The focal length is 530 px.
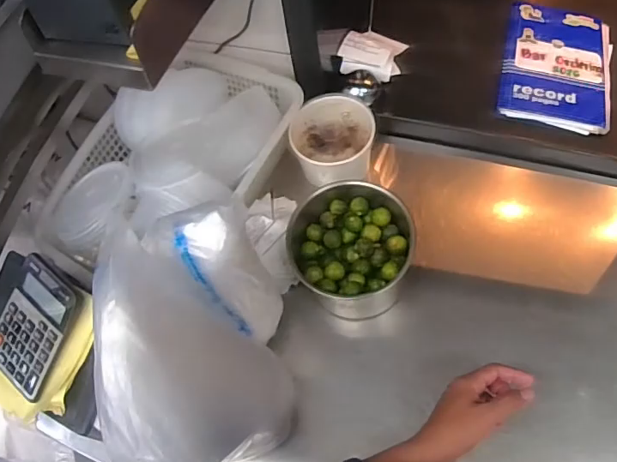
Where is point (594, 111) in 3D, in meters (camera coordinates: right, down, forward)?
(0.438, -0.188, 0.722)

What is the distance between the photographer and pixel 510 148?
0.763m

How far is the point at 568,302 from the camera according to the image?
0.654 metres

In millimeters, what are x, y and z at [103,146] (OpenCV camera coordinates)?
(-343, -122, 812)

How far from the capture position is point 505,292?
68.6 centimetres

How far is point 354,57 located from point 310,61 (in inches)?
3.54

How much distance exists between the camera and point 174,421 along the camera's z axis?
0.388m

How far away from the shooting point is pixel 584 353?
611 mm

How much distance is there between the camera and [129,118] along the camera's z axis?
786 millimetres

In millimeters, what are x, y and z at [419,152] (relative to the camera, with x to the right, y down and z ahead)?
(172, -123, 811)

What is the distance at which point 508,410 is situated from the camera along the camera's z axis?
49.2 centimetres

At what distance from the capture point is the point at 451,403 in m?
0.498

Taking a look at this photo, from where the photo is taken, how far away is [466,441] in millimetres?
470
